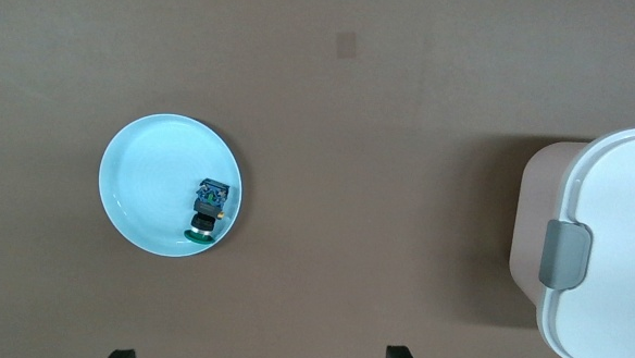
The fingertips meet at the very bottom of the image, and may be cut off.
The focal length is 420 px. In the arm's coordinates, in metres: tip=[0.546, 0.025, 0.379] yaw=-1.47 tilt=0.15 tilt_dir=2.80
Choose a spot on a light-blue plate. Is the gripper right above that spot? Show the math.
Light-blue plate: pixel (154, 163)
Where the gripper would land: (301, 177)
Error right in the image ≈ -0.190 m
Error up in the image ≈ 0.020 m
Image right, in the arm's axes = (cos(yaw), sin(yaw)) = (cos(-1.47), sin(-1.47)) = (0.101, -0.995)
Image up, in the arm's axes = (-sin(yaw), cos(yaw)) = (0.995, 0.101)
Move = error right × image right + error up × image up = -0.190 × (0.101, -0.995) + 0.020 × (0.995, 0.101) = (0.001, 0.191) m
New position = tip + move = (0.546, 0.025) + (0.001, 0.191) = (0.547, 0.216) m
Length of the move = √(0.001² + 0.191²) = 0.191 m
Lined up (within 0.02 m)? 0.191 ≥ 0.02, so no
